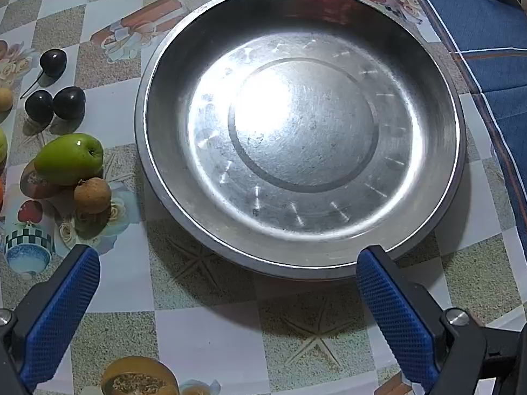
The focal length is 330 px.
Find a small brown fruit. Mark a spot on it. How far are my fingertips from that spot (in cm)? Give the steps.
Where the fingertips would meet: pixel (228, 247), depth ≈ 12.9 cm
Small brown fruit: pixel (93, 193), depth ≈ 21.0 cm
Forward = object depth − fingertip depth = 21.0 − 12.9 = 8.1 cm
Right of the fingertips ≈ -9.0 cm
Down from the fingertips ≈ -1.1 cm
Distance = √(forward² + right² + down²) = √(8.1² + (-9.0)² + (-1.1)²) = 12.2 cm
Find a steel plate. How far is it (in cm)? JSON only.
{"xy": [300, 130], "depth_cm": 23.8}
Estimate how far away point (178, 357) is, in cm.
18.1
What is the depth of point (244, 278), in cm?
20.1
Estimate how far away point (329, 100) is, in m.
0.246
